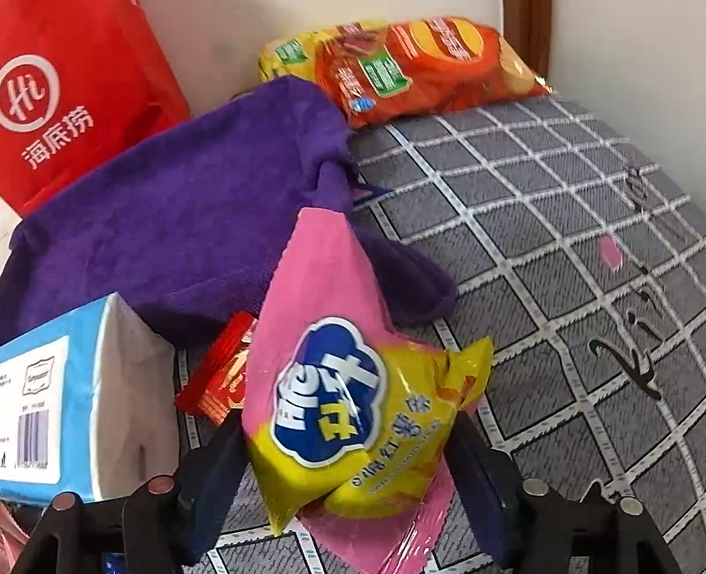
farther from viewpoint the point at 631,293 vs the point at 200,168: the point at 200,168
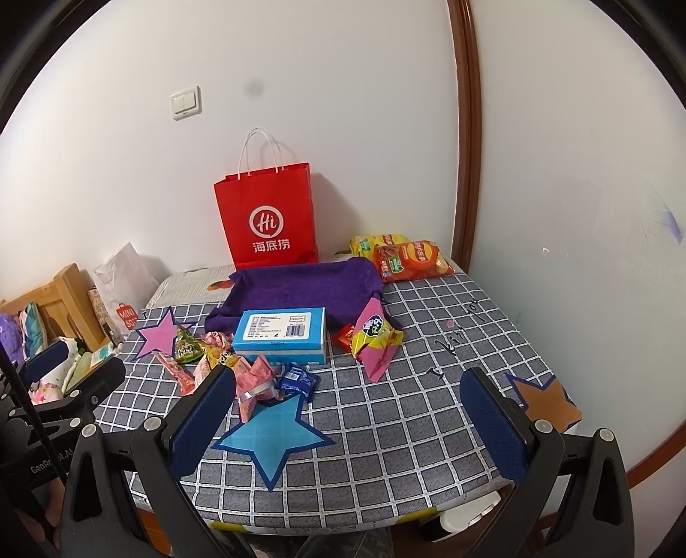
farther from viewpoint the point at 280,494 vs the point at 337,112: the point at 337,112
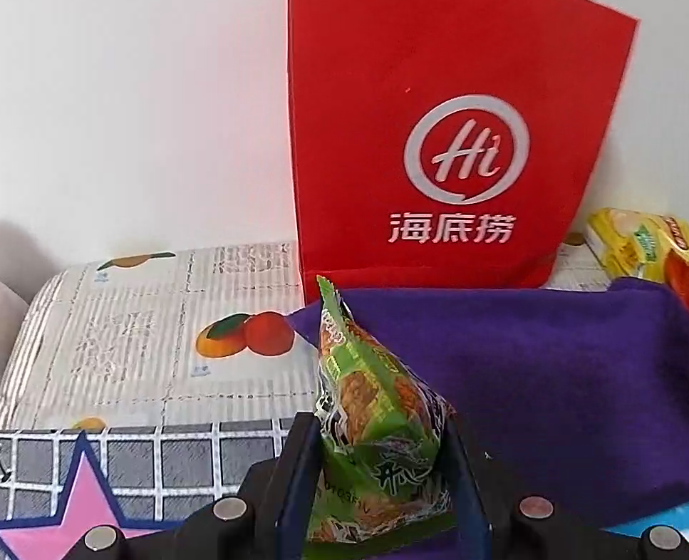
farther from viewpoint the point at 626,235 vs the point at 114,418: the point at 626,235
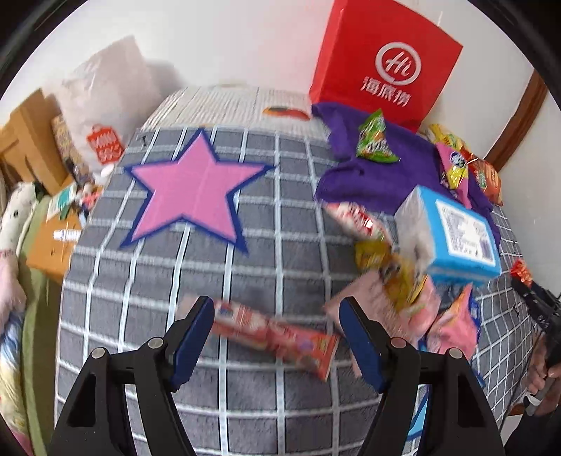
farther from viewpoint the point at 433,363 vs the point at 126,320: the point at 126,320
